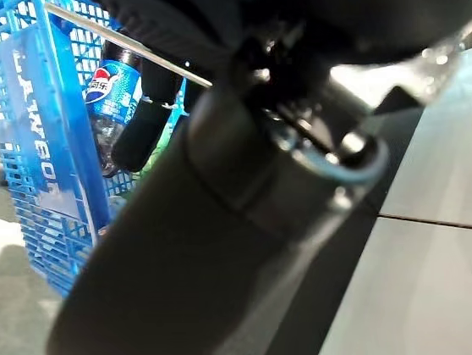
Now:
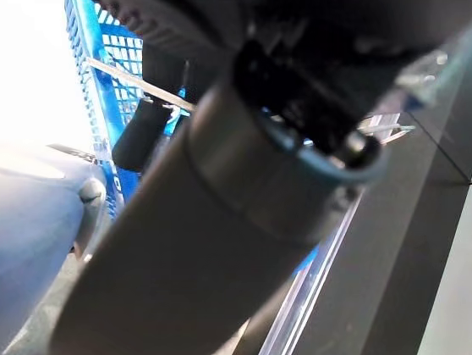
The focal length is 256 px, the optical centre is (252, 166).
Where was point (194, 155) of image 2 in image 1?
on the gripper
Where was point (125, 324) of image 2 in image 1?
on the gripper
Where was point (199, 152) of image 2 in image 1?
on the gripper
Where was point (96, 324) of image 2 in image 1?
on the gripper
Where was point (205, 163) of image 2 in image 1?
moved
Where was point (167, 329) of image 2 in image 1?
on the gripper
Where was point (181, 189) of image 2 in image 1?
on the gripper
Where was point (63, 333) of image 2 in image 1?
on the gripper
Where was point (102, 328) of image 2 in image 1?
on the gripper
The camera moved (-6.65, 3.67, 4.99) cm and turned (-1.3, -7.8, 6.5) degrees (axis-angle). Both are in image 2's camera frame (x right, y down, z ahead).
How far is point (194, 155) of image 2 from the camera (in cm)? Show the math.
In image 1: it moves with the camera, so can't triangulate
Estimated depth ≈ 4.9 cm
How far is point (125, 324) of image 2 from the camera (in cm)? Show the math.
In image 1: it moves with the camera, so can't triangulate
Estimated depth ≈ 5.7 cm
